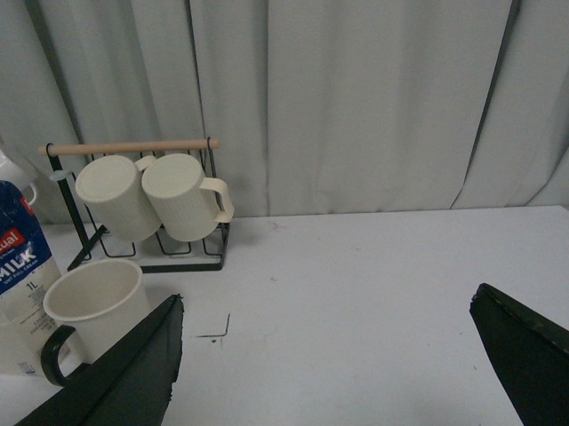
[request] My fingers vs the small white mug near column 100, row 299: how far apart, left to right (cm)?
[reply] left: 22.2
[request] In which direction and by how much should the end effector translate sideways to align with the cup near column 179, row 190 (cm)?
[reply] left: 13.4
[request] Up or down in my own frame, to aim at the small white mug near column 100, row 299?
[reply] down
[request] Depth estimate for the small white mug near column 100, row 299, please. (in cm)
[reply] 40.5
[request] Along the tool's pointing axis, how far past the tip is the cup near column 179, row 190 (cm)?
[reply] 30.1
